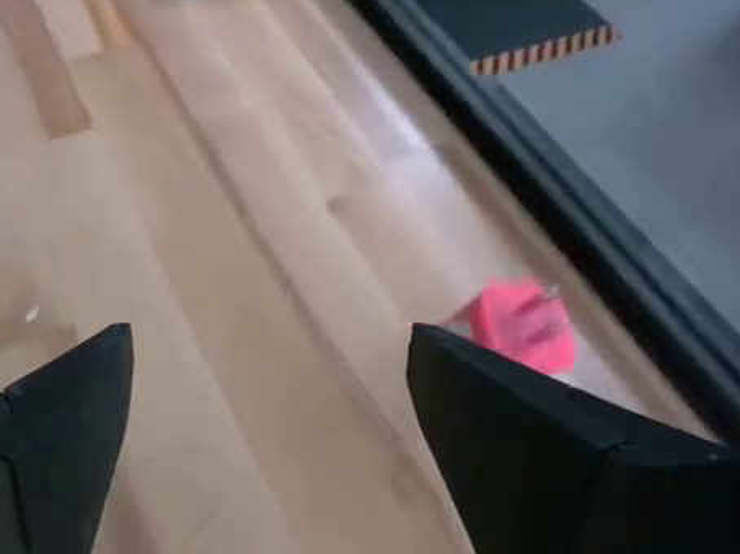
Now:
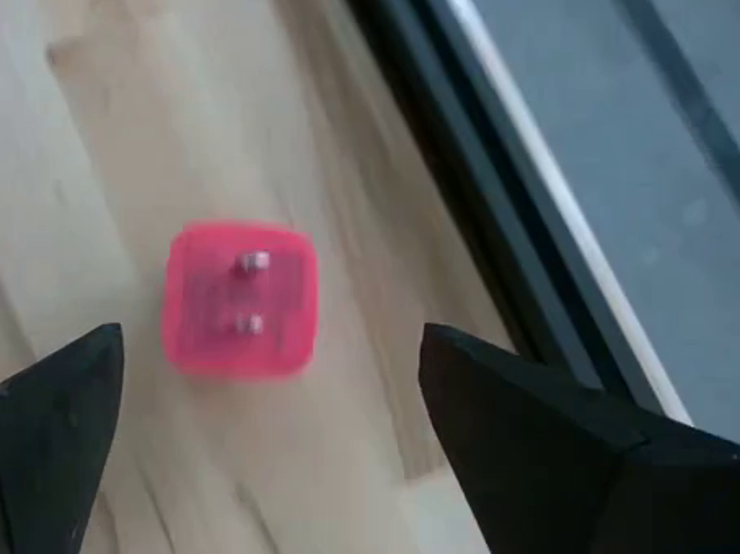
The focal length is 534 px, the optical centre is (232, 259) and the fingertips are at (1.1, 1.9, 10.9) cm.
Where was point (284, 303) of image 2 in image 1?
[556, 325]
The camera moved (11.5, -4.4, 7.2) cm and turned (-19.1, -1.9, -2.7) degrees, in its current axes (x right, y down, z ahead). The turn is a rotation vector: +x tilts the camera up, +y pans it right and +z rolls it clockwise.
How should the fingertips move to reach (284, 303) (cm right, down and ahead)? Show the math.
Same point in image 1: (556, 325)
Lens distortion: small
With the camera's turn undone = (556, 325) rotated by (19.1, 1.9, 2.7) degrees = (585, 161)
Parallax in x = 585 - 284 = 301 px
Pixels from centre = 585 - 232 = 353 px
Depth = (focal length · move right - pixels from centre · move ahead) / parallax = (534 · 11.5 - 353 · 7.2) / 301 = (6141 - 2541.6) / 301 = 3599.4 / 301 = 12.0 cm
Right of the camera = (x - centre x) · depth / focal length = (284 - 232) · 12.0 / 534 = 1.2 cm
Down from the camera = (y - centre y) · depth / focal length = (303 - 259) · 12.0 / 534 = 1.0 cm
From the fingertips = (right, down, depth) - fingertips = (1.2, 1.0, 12.0) - (1.1, 1.9, 10.9) = (0.1, -0.9, 1.1) cm
Between the fingers? maybe
